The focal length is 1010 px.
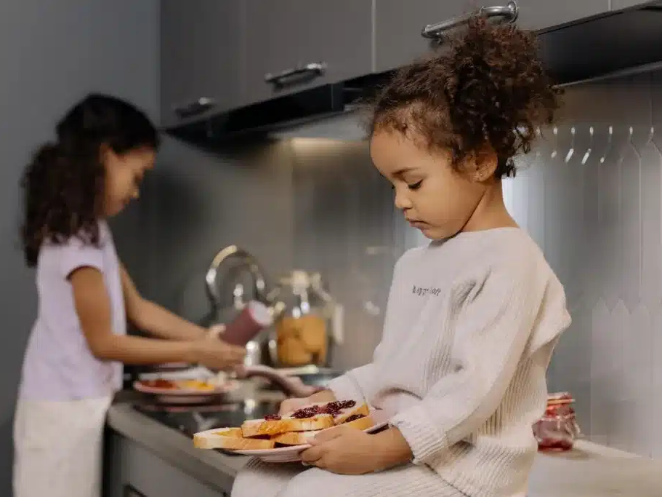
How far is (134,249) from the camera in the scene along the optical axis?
2.58 meters

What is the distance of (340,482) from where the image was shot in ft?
3.43

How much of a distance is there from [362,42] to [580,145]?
394 mm

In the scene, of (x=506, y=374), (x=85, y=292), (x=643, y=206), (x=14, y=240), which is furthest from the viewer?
(x=14, y=240)

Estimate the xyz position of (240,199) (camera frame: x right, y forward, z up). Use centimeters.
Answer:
(-24, 262, 13)

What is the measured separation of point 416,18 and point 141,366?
4.49 feet

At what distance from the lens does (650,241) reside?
1494 mm

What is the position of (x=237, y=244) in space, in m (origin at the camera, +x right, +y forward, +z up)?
(-0.24, 2.61, 0.01)

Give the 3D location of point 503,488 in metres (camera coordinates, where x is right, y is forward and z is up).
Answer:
(0.18, 1.06, -0.25)

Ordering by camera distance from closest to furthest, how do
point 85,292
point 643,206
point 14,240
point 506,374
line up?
point 506,374, point 643,206, point 85,292, point 14,240

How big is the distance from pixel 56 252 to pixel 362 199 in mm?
690

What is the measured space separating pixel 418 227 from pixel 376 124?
0.13 meters

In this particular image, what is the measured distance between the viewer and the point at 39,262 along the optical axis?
214 cm

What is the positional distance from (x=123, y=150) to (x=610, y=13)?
1295 mm

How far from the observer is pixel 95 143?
215 cm

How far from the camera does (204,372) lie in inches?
93.2

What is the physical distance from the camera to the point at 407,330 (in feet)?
3.84

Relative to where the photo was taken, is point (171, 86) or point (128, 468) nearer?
point (128, 468)

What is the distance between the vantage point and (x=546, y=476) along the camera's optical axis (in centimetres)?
138

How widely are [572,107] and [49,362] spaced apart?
118cm

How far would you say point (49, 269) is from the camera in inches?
83.0

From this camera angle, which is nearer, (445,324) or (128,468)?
(445,324)

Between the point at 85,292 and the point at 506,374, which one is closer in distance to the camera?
the point at 506,374
